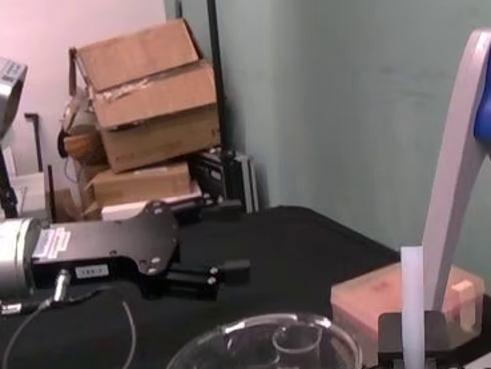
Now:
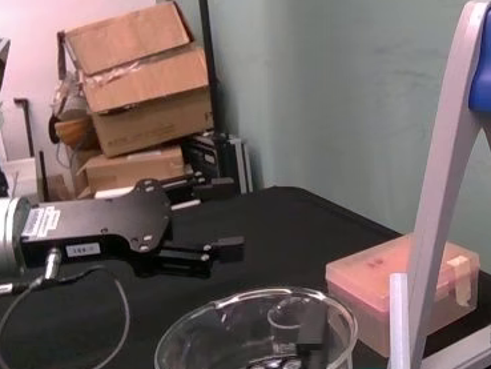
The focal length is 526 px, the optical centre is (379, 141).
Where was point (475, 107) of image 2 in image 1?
[480, 135]
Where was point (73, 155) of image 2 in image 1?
[81, 169]
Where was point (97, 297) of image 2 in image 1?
[103, 317]
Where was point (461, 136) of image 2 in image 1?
[466, 162]
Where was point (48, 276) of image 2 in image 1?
[57, 297]
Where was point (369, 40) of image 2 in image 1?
[376, 61]
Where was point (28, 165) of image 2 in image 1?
[37, 180]
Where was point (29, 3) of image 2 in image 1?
[42, 19]
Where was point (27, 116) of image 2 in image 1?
[36, 130]
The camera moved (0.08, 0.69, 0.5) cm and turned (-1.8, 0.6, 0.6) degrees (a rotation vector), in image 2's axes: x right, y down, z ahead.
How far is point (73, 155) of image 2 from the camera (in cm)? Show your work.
Same point in image 1: (81, 169)
Lens distortion: small
Without the rotation = (81, 169) rotated by (1.8, -0.6, -0.6) degrees = (74, 156)
Parallax in x = 74 - 73 = 1 px, too small to triangulate
Depth ~ 210.9 cm
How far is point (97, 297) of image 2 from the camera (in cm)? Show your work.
Same point in image 1: (103, 317)
Lens distortion: small
Without the rotation = (103, 317) rotated by (1.8, -0.6, -0.6) degrees = (101, 303)
Parallax in y = 303 - 297 = 6 px, too small to triangulate
Depth ~ 53.4 cm
